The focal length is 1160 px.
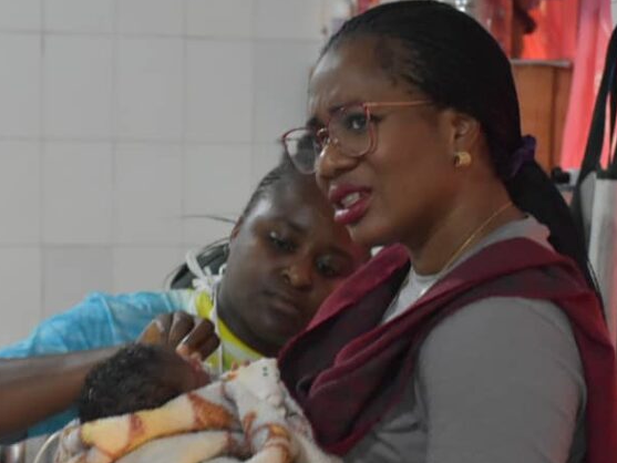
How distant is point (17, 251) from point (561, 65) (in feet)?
5.68

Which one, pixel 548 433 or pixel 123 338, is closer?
pixel 548 433

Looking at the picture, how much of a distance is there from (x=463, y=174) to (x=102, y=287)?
107 inches

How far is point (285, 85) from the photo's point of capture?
148 inches

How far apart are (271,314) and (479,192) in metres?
0.46

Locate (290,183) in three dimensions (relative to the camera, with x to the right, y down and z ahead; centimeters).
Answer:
(-2, -6, 152)

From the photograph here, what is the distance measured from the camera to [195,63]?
145 inches

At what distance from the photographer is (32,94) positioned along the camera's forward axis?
11.7 feet

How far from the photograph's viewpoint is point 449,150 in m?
1.04

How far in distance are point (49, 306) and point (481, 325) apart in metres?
2.85

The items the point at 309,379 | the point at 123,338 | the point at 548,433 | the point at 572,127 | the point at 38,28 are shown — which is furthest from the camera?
the point at 38,28

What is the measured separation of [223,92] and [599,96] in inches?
79.2

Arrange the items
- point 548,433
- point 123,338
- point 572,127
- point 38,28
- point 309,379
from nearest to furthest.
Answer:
1. point 548,433
2. point 309,379
3. point 123,338
4. point 572,127
5. point 38,28

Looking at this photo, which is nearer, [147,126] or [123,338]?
[123,338]

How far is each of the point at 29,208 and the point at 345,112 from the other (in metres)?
2.71

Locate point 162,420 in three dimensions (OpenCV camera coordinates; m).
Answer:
(-0.13, 0.17, 1.01)

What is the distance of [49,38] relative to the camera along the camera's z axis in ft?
11.7

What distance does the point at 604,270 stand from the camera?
1.75 metres

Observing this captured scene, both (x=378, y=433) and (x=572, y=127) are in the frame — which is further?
(x=572, y=127)

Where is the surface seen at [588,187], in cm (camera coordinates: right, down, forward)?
(46, -7, 190)

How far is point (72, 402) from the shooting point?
135 cm

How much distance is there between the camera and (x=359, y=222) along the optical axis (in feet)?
3.42

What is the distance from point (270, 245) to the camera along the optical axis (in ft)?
4.85
